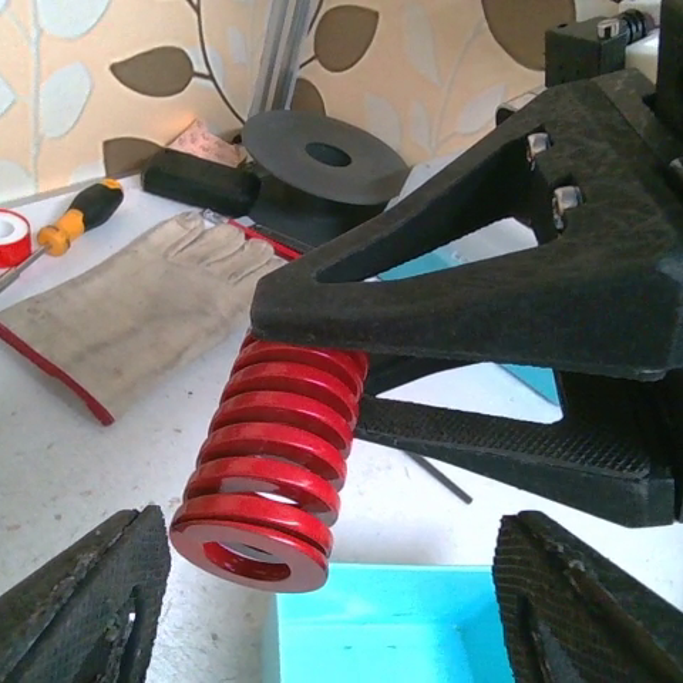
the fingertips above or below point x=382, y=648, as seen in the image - above
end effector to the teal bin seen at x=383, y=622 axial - 16.1 centimeters
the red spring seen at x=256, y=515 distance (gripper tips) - 1.5 centimeters
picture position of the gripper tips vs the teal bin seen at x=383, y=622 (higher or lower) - higher
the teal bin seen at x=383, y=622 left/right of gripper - right
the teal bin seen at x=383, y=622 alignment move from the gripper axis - 2.8 centimeters to the right / 22.6 centimeters down
